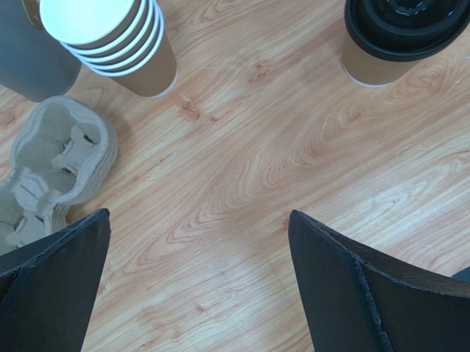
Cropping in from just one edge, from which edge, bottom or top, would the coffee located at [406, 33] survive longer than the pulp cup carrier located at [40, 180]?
Bottom
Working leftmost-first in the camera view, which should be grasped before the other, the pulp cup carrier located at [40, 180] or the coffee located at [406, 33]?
The pulp cup carrier
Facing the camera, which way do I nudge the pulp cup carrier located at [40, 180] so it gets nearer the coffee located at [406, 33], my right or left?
Left
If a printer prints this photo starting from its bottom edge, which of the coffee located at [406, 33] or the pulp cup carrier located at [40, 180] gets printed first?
The pulp cup carrier
